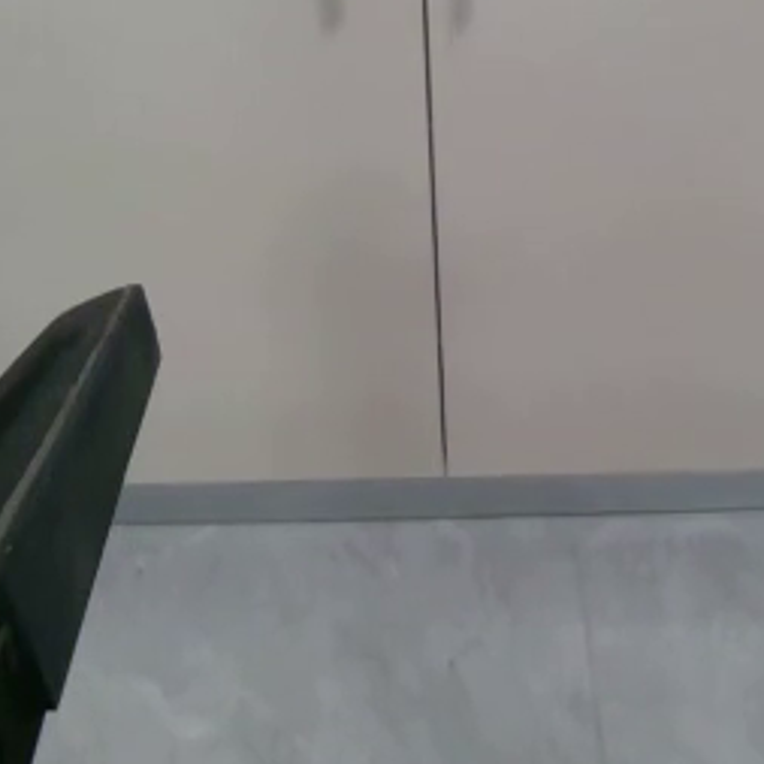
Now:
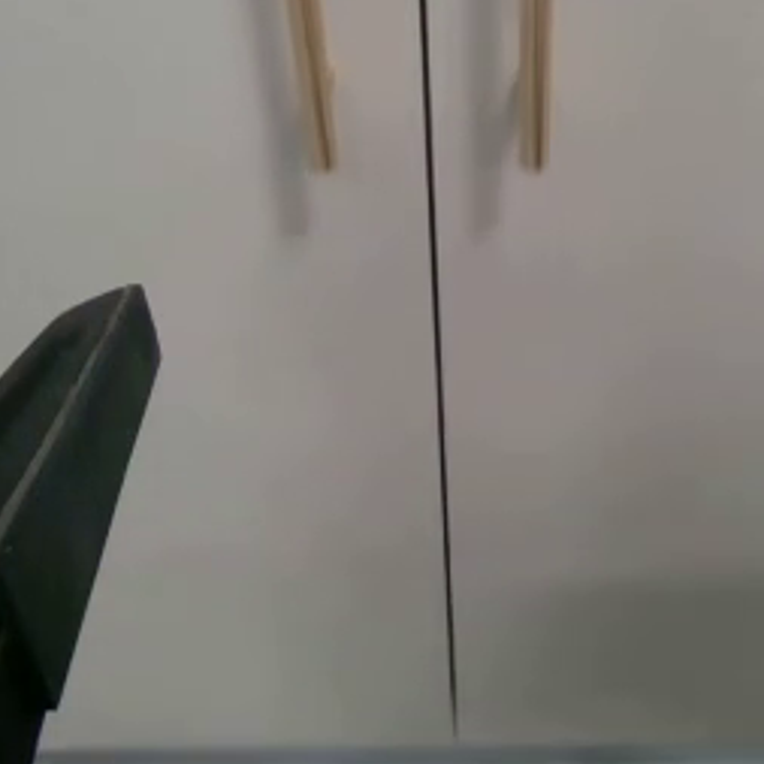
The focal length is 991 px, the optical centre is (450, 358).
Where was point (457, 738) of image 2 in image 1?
[446, 473]
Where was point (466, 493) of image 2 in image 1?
[449, 233]
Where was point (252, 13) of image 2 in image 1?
out of view
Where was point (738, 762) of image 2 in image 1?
[668, 517]
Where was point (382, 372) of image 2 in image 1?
[389, 130]
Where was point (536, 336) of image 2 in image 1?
[494, 99]
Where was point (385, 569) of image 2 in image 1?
[390, 303]
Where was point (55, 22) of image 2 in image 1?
out of view
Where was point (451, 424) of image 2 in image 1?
[437, 172]
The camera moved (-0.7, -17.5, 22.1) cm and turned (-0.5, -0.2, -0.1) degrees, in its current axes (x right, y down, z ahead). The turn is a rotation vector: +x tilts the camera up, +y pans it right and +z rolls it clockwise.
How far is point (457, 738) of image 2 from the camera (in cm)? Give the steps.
Match in image 1: (446, 473)
Lens distortion: small
With the camera's turn undone = (446, 473) rotated by (0.5, 0.2, 0.1) degrees = (449, 464)
Parallax in y = 464 - 738 = -274 px
Pixels from centre = 464 - 358 = 106 px
Depth = (focal length × move down - pixels from centre × move ahead) / parallax = (991 × (-17.5) - 106 × 22.1) / (-274) = (-17342.5 - 2342.6) / (-274) = -19685.1 / (-274) = 71.8 cm
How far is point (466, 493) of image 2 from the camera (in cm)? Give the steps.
Match in image 1: (449, 233)
Lens distortion: small
With the camera's turn undone = (449, 233) rotated by (0.5, 0.2, 0.1) degrees = (453, 224)
Parallax in y = 224 - 493 = -269 px
Pixels from centre = 224 - 358 = -134 px
Depth = (focal length × move down - pixels from centre × move ahead) / parallax = (991 × (-17.5) - (-134) × 22.1) / (-269) = (-17342.5 - (-2961.4)) / (-269) = -14381.1 / (-269) = 53.5 cm
